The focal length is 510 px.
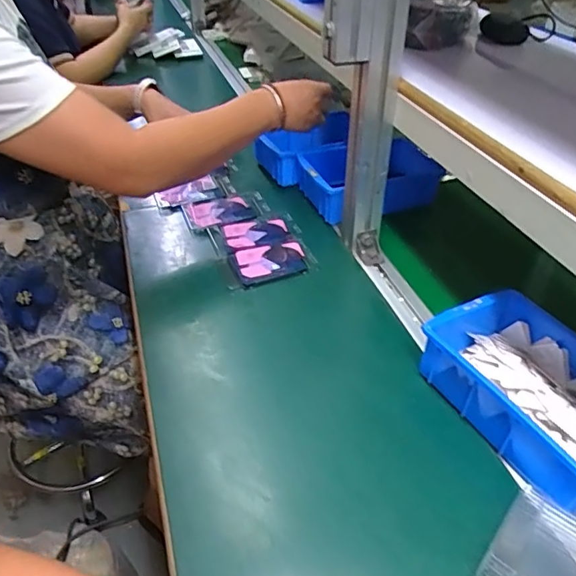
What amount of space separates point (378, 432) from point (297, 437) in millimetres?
77

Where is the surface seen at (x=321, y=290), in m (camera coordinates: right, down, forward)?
(0.042, 0.002, 0.645)

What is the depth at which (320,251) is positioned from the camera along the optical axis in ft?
2.29

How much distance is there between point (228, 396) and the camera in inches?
20.41

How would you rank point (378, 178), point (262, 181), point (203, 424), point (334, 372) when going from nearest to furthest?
point (203, 424), point (334, 372), point (378, 178), point (262, 181)

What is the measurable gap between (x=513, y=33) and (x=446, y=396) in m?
0.48

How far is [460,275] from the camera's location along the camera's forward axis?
83.3 centimetres

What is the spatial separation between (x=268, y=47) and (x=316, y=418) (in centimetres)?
101.5

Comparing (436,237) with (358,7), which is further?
(436,237)

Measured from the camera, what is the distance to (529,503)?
396mm

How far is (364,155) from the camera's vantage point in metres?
0.62

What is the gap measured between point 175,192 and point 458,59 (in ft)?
1.42

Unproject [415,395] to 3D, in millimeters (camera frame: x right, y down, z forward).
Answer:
(129, 108, 520)

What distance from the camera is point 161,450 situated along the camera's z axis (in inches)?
19.17

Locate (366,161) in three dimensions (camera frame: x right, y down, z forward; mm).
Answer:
(95, -153, 625)

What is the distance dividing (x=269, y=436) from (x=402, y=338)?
19.7 cm

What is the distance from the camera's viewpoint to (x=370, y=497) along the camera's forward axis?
43.8cm

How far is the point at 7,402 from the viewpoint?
0.80m

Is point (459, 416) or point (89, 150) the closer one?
point (459, 416)

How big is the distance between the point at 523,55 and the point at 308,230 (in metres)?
0.36

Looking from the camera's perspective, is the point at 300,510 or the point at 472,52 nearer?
the point at 300,510

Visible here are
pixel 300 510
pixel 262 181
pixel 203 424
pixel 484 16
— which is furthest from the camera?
pixel 262 181

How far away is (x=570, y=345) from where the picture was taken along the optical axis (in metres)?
0.51
